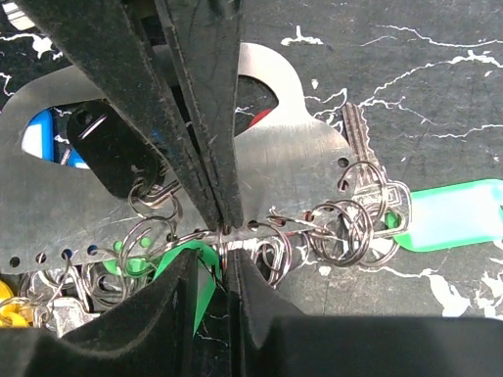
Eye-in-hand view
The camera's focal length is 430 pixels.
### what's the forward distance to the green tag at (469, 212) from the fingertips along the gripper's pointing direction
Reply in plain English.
Moving straight along its axis, the tool tip reaches the level of the green tag at (469, 212) after 1.2 centimeters.

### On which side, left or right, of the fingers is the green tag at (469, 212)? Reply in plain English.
To line up with the green tag at (469, 212), the gripper must shift right.

